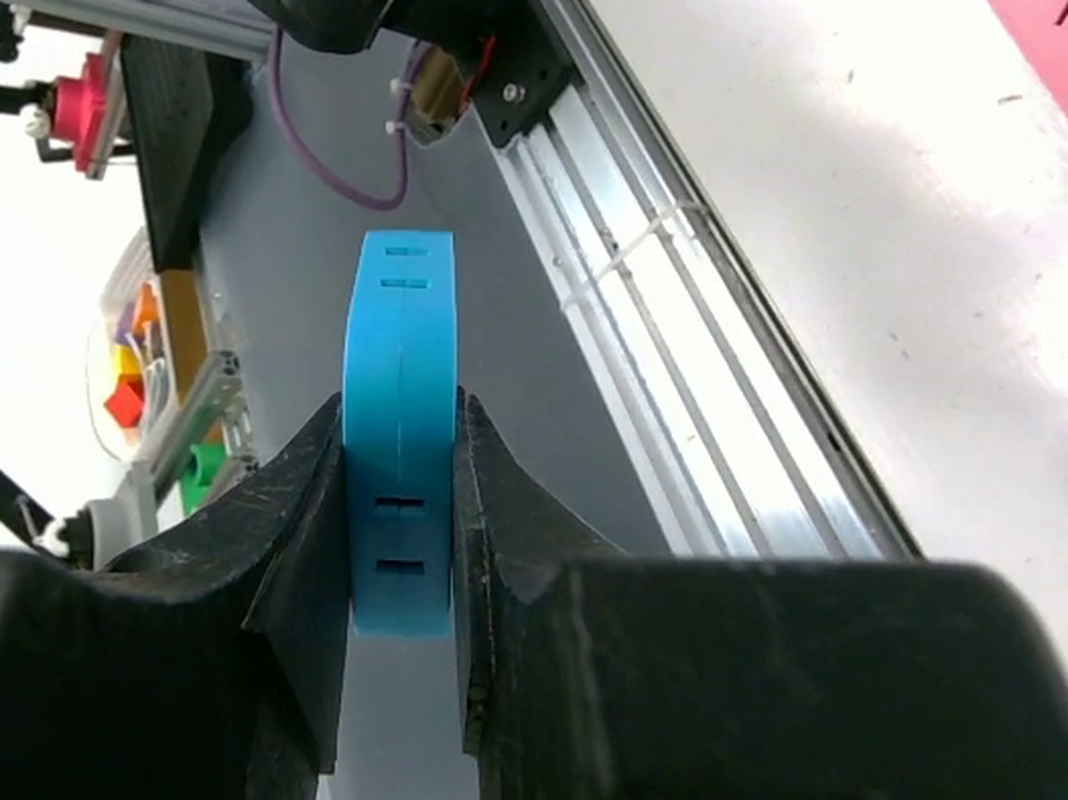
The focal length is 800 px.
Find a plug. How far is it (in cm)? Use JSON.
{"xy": [398, 415], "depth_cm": 11.2}
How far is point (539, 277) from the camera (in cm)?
45.5
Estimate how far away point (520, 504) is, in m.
0.090
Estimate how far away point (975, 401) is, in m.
0.270
